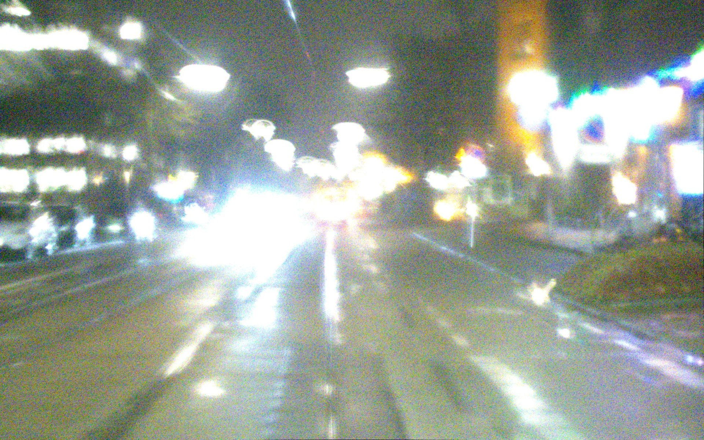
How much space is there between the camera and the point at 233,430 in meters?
8.73

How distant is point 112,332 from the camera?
51.4 feet

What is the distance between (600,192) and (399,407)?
530 inches

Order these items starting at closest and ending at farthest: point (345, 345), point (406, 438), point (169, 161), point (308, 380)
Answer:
point (406, 438)
point (308, 380)
point (345, 345)
point (169, 161)

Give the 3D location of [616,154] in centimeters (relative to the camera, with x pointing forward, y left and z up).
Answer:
(2245, -477, 109)

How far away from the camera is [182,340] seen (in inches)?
564

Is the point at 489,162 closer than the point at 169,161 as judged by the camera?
Yes

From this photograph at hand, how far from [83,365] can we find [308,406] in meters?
3.17

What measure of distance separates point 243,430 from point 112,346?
5348 mm

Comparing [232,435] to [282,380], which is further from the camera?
[282,380]

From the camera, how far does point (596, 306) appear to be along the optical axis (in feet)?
64.3

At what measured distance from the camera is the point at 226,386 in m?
11.0

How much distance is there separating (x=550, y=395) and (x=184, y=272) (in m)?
62.9

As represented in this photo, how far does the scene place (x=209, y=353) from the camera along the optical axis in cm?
1354

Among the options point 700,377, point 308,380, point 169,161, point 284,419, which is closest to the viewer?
point 284,419

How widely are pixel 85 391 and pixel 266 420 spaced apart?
2.04 m

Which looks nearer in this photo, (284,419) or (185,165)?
(284,419)

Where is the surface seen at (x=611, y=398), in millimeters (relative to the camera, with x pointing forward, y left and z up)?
(10596, -2205, -1528)

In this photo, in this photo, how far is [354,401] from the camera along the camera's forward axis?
9983 millimetres

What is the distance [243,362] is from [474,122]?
2854 centimetres

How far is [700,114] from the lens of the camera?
1989cm

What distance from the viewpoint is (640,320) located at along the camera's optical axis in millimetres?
18495

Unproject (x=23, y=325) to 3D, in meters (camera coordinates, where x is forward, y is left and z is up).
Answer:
(16.09, 4.18, -1.40)
